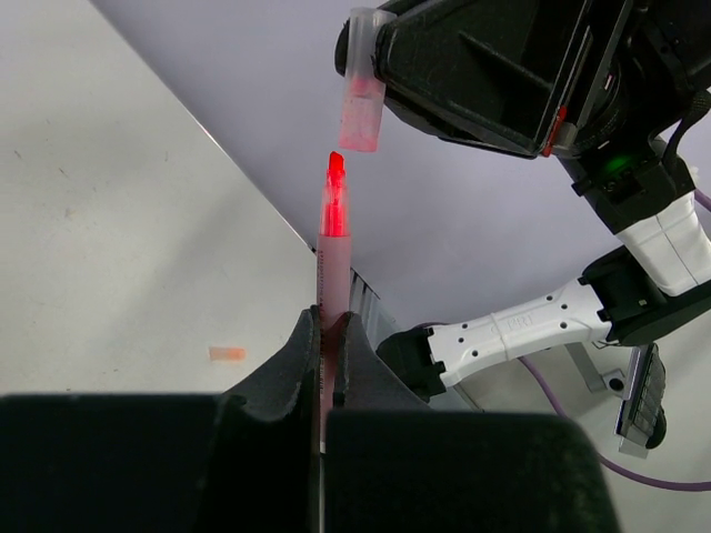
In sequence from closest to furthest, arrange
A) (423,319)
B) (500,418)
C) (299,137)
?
(500,418), (299,137), (423,319)

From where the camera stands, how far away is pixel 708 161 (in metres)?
0.61

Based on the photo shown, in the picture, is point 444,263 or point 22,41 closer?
point 22,41

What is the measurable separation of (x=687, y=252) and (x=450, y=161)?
0.38m

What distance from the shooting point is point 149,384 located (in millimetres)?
373

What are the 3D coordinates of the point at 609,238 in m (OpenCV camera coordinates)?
(0.431, -0.053, 0.727)

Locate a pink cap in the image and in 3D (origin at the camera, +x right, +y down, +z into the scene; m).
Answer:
(361, 93), at (0.002, -0.051, 0.127)

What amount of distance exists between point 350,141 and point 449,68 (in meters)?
0.04

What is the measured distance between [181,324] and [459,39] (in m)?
0.38

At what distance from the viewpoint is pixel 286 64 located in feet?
2.10

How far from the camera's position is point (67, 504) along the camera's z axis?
0.03 metres

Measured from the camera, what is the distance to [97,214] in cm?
41.4

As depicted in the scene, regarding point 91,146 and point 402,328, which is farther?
point 402,328

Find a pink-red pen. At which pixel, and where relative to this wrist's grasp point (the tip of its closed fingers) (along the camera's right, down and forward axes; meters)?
(331,238), offset (-0.001, -0.027, -0.014)

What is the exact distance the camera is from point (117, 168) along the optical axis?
0.46 meters

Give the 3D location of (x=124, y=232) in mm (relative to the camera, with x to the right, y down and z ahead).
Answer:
(-229, -37, 431)

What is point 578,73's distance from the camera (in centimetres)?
16.4

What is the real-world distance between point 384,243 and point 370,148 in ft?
2.13

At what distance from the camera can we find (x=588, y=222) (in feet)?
2.34
